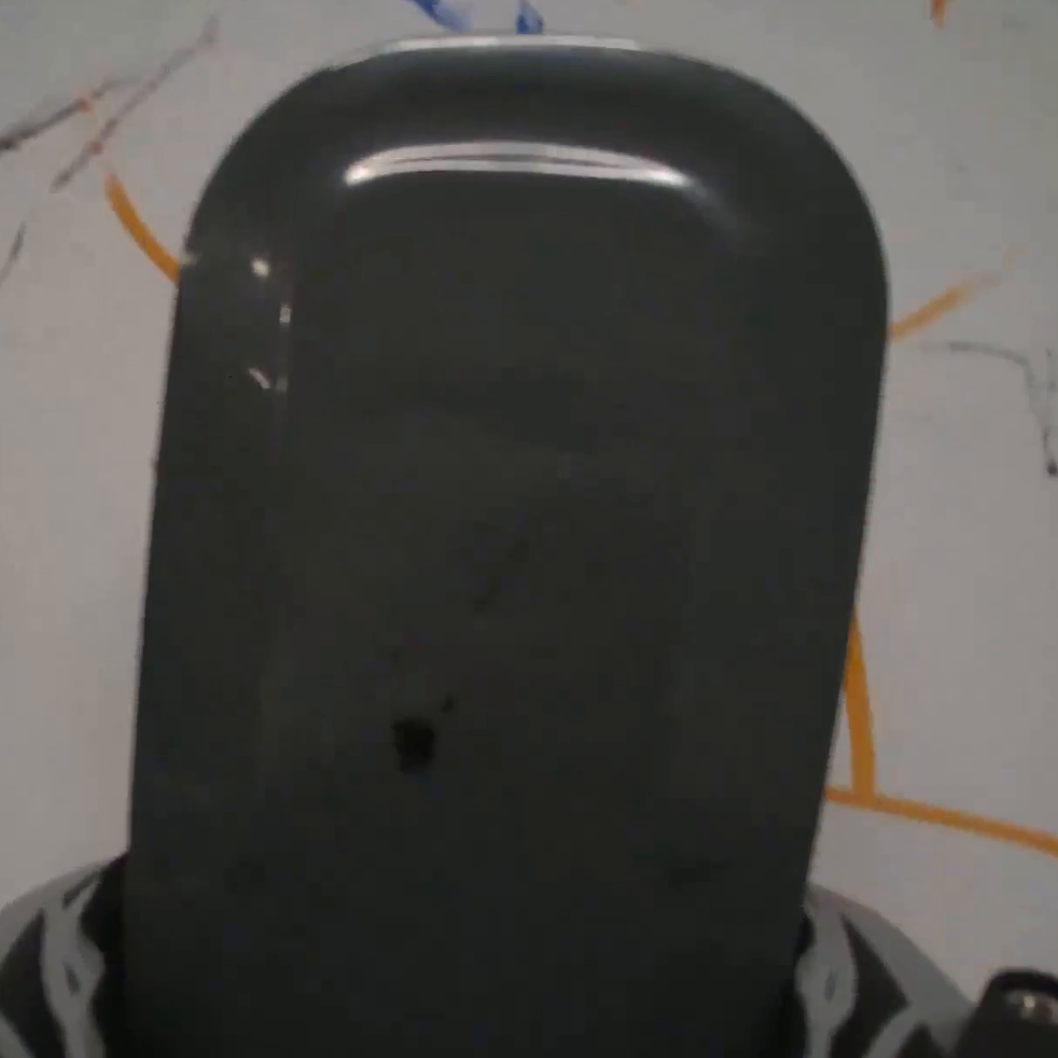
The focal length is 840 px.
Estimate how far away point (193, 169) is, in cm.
10.1
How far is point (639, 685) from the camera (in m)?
0.08
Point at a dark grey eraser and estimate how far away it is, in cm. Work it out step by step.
Location: (505, 671)
Edge pixels: (140, 665), (831, 747)
Span in the image = √((831 − 140)² + (747 − 665)²) = 696 px
True span ≈ 7.1 cm
Distance = focal length × true span ÷ span in the image = 840 × 7.1 ÷ 696 = 8.6 cm
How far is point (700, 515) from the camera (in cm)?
8.0
